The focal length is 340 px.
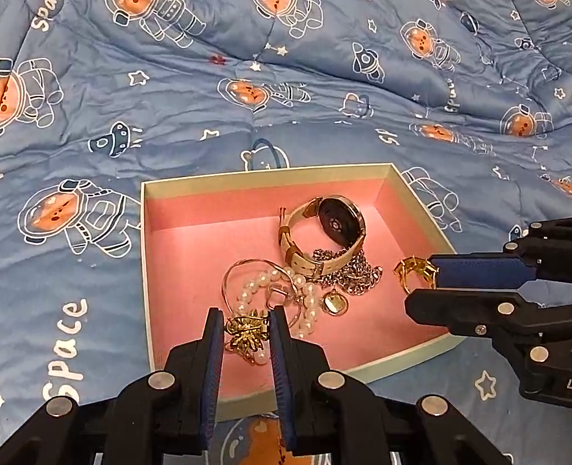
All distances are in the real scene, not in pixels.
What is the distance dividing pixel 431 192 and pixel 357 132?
0.097 m

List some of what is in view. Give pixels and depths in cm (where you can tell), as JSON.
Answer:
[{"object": "pink-lined box", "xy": [189, 238], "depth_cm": 24.5}, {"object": "blue space-print quilt", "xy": [193, 90], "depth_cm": 36.8}, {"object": "pearl bracelet", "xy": [307, 293]}, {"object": "cream strap", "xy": [305, 265], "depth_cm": 22.5}, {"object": "gold flower brooch", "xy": [246, 331], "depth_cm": 20.0}, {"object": "gold ring", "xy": [417, 267]}]

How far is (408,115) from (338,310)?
0.356 meters

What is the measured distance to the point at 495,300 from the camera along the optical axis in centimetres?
11.6

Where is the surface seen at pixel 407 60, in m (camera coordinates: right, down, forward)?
(0.197, -0.265, 0.457)

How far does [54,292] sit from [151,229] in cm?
8.8

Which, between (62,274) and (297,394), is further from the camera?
(62,274)

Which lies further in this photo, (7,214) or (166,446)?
(7,214)

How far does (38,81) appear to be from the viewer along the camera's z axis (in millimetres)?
258

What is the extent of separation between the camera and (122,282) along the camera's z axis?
208 mm

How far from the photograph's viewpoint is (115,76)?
326 millimetres

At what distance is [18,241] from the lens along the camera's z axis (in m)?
0.205

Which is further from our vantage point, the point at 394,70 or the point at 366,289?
the point at 394,70

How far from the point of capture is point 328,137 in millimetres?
321

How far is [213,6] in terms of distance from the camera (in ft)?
1.162

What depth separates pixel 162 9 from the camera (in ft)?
1.068

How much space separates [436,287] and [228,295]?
13.0 cm

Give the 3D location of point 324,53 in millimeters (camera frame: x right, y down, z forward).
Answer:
(58, -246, 420)
